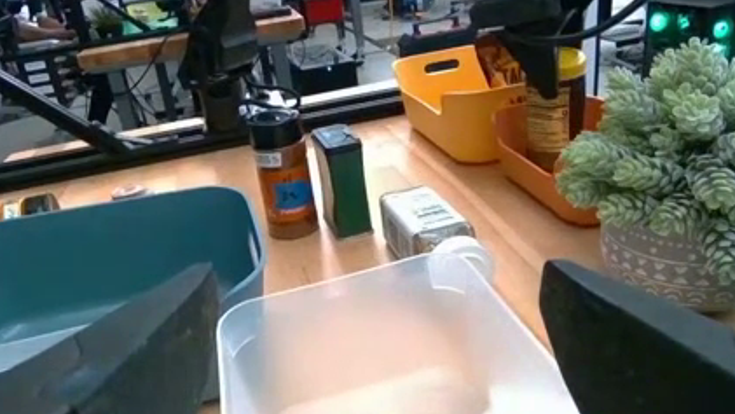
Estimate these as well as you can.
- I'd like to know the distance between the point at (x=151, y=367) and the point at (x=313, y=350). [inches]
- around 9.0 in
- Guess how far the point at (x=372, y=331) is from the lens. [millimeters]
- around 300 mm
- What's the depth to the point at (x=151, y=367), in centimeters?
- around 7.4 cm
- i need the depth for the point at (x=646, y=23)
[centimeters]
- around 345.4 cm
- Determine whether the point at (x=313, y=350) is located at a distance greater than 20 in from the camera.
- no
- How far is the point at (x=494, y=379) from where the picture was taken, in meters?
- around 0.293 m
